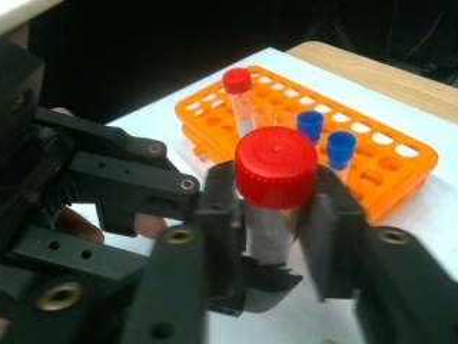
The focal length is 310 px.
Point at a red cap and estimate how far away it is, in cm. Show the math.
Position in the image: (276, 155)
Endpoints: (235, 167), (317, 167)
Size in the image = 317 − 235 = 82 px
Actual size ≈ 2.1 cm
Depth = focal length × actual size / size in the image = 310 × 2.1 / 82 = 7.9 cm
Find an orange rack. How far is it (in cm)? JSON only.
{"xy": [394, 161], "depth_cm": 24.6}
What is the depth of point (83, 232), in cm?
14.2
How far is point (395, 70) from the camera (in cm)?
45.5
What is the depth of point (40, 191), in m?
0.110
